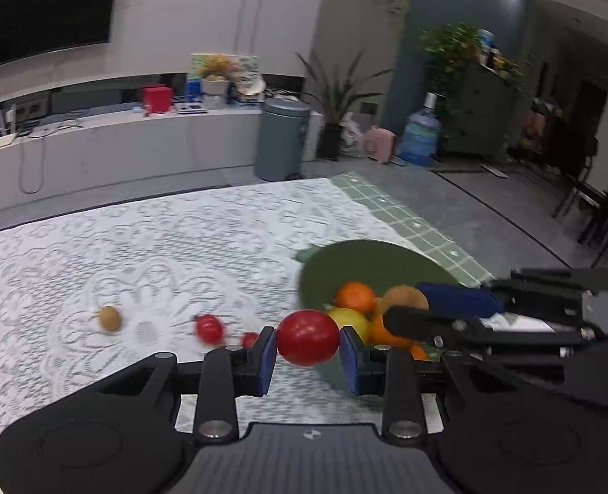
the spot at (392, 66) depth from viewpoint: 2133 mm.
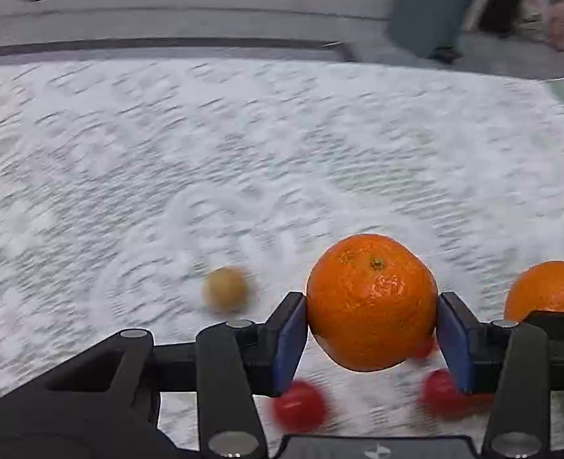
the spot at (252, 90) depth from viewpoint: 447 mm.
